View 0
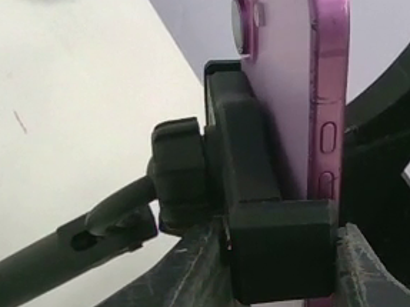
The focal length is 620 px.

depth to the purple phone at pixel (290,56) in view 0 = 5.1 in
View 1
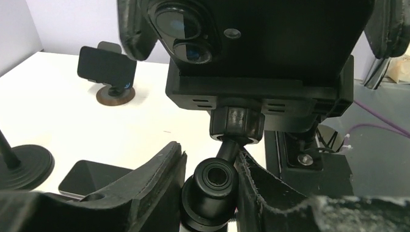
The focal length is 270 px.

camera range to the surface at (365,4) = 3.1 in
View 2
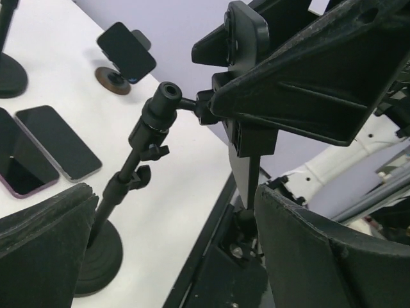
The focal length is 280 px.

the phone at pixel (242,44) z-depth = 6.8 in
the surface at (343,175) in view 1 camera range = 19.4 in
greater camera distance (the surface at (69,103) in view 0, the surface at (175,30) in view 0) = The surface at (175,30) in view 0
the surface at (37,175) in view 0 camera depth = 16.4 in
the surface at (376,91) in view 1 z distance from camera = 29.0 in
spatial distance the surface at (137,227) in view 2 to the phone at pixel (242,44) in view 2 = 13.4 in
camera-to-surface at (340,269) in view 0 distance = 4.4 in
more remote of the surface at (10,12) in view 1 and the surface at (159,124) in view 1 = The surface at (10,12) in view 1
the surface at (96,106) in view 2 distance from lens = 21.8 in
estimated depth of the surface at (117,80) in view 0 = 21.9 in
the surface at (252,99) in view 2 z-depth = 6.0 in
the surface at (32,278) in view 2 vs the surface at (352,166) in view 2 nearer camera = The surface at (32,278) in view 2
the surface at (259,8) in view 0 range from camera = 5.9 in
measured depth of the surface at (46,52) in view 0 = 19.2 in
